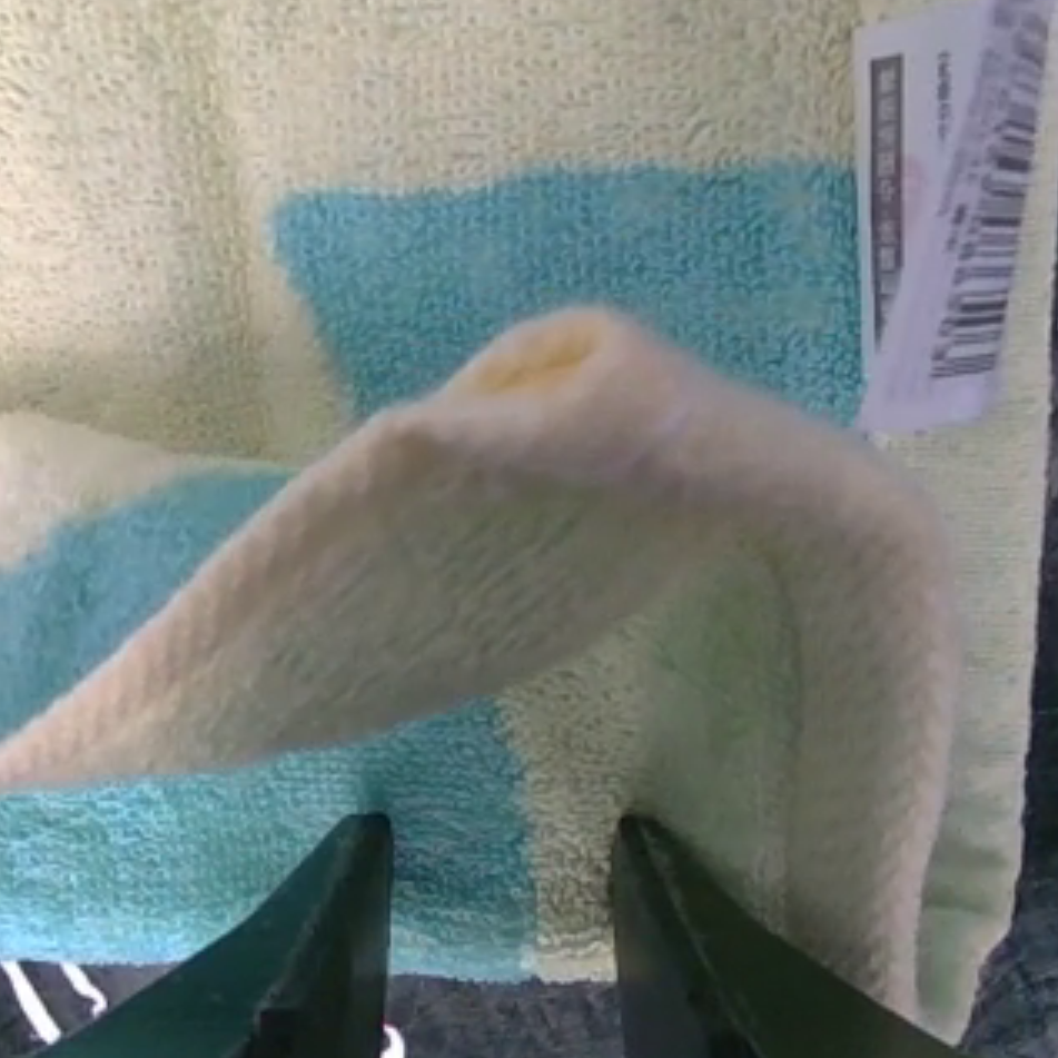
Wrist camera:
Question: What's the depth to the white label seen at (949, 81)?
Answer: 11.3 centimetres

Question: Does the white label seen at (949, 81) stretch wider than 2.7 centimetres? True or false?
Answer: false

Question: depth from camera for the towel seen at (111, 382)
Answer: 14.4 centimetres

